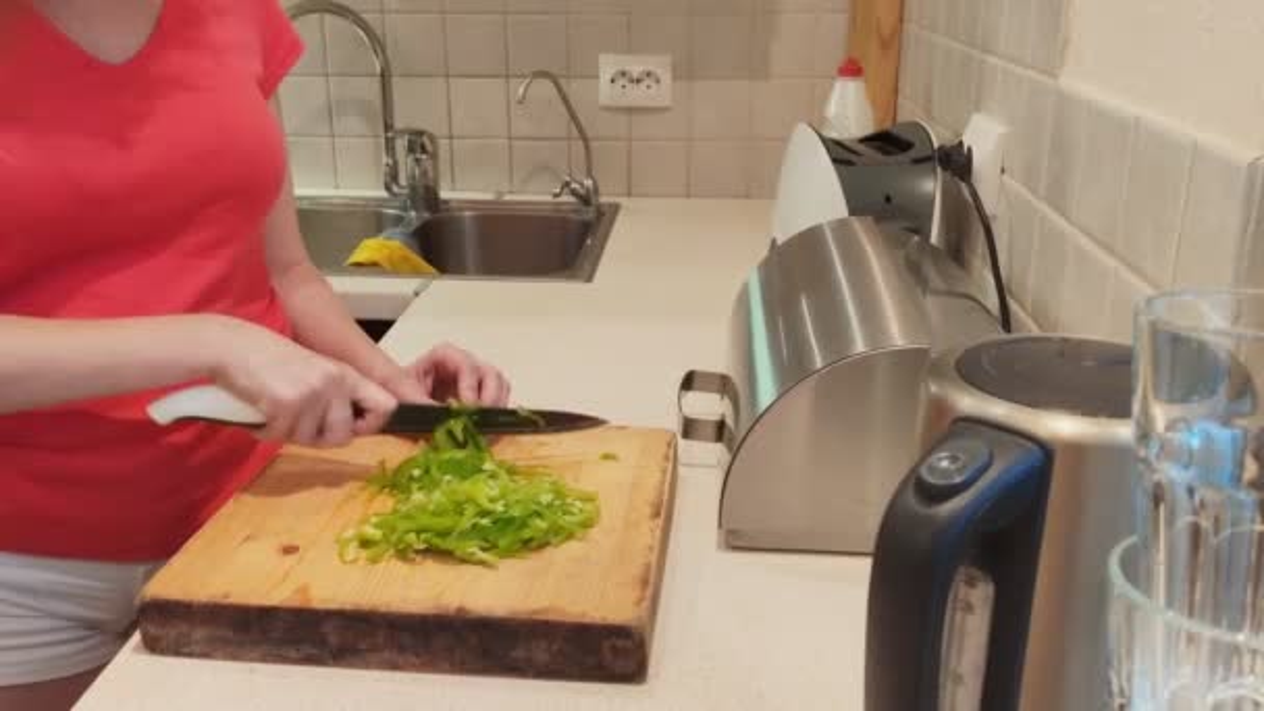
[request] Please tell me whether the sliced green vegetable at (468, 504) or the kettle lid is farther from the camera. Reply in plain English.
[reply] I think the sliced green vegetable.
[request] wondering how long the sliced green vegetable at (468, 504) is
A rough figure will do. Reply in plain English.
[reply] 0.2 metres.
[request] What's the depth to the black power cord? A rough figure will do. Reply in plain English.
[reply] It's about 1.9 metres away.
